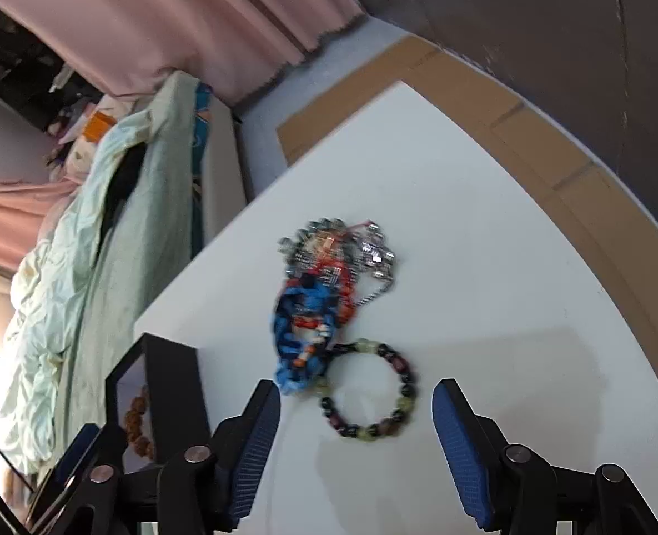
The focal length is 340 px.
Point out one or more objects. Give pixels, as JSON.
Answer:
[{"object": "dark bead bracelet", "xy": [407, 391]}]

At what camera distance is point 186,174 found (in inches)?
31.81

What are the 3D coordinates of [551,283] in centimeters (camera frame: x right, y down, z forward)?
(11.1, 0.6, 14.7)

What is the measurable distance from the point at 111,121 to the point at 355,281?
155.5 centimetres

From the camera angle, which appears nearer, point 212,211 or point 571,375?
point 571,375

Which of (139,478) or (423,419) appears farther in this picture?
(423,419)

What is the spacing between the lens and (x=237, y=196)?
0.99 metres

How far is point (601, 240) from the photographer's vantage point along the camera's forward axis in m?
0.49

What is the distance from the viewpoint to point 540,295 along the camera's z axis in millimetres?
149

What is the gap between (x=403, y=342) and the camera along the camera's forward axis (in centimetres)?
18.8

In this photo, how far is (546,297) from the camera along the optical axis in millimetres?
146

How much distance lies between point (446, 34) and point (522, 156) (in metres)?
0.53

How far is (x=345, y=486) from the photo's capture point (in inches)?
6.74

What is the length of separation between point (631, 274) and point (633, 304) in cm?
5.7

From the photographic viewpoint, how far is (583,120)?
51.3 cm

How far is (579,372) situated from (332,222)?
0.18 metres

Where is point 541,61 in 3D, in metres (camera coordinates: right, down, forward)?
(0.426, -0.448, 0.518)

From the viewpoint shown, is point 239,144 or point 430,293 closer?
point 430,293
